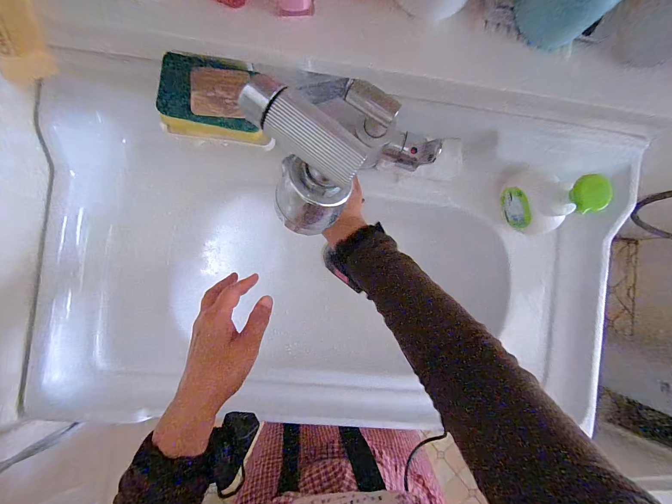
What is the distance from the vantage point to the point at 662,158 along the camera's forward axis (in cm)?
70.0

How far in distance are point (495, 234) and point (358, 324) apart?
26.7 cm

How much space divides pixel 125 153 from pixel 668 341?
1.806 metres

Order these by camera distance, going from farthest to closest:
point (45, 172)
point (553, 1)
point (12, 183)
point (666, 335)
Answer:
point (666, 335) → point (45, 172) → point (12, 183) → point (553, 1)

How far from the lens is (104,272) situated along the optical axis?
1.351 ft

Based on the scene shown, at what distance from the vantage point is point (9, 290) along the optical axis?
0.345 m

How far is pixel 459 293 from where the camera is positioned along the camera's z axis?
0.561 meters

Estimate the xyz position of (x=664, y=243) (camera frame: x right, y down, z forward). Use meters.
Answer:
(1.095, -0.029, 0.993)

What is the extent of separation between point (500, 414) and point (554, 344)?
31.7 cm

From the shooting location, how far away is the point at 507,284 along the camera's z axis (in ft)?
1.644

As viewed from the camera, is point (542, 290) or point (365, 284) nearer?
point (365, 284)

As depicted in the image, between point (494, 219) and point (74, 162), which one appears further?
point (494, 219)

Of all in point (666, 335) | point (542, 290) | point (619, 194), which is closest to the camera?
point (619, 194)

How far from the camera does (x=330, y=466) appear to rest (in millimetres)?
398

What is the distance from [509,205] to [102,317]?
60.7 centimetres

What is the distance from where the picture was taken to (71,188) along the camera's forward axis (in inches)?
15.29

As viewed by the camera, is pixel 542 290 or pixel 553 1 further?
pixel 542 290

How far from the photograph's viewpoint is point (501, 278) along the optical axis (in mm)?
503

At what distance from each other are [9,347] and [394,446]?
0.600 meters

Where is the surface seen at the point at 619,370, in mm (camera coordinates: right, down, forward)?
(1135, 473, 1194)

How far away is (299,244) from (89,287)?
0.294 metres

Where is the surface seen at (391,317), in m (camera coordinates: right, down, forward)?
(0.066, 0.078, 0.357)

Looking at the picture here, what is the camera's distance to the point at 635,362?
111.9 centimetres
